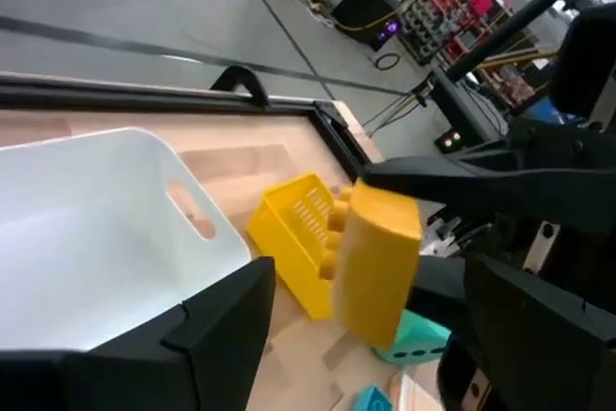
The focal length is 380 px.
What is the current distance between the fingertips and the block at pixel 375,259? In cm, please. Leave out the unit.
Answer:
2.2
